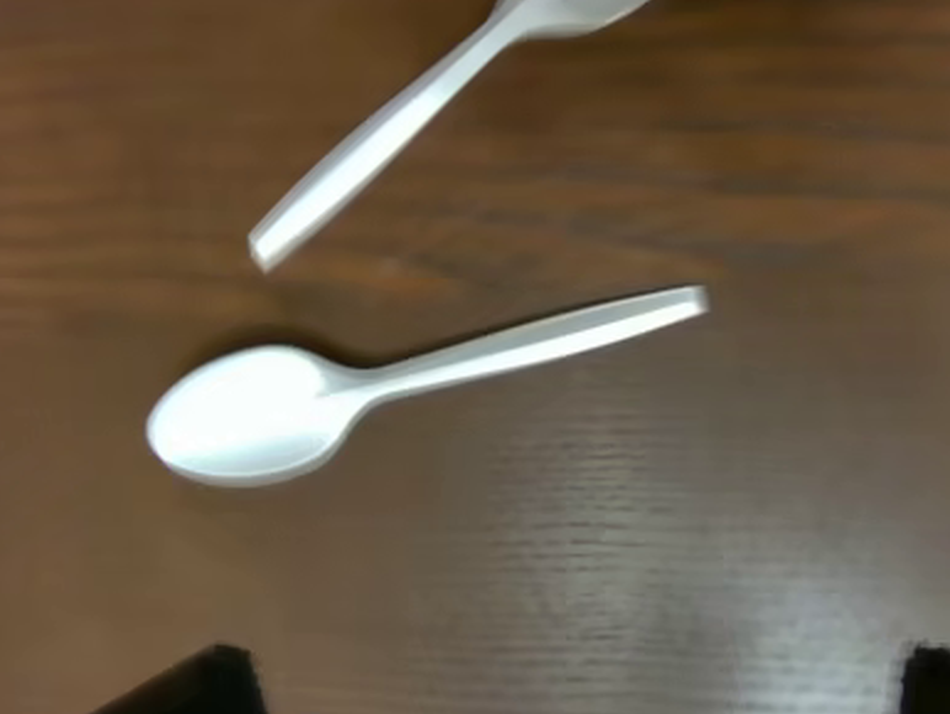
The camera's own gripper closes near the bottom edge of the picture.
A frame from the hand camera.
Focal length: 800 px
**What left-right shift would put the TCP in line with the spoon at (252, 422)? Give it in m. Number only. Count left as positive.**
+0.097

**How far forward is the spoon at (252, 422), measured from the fingertips along where the gripper points? Give it in m. Number only.**
0.146

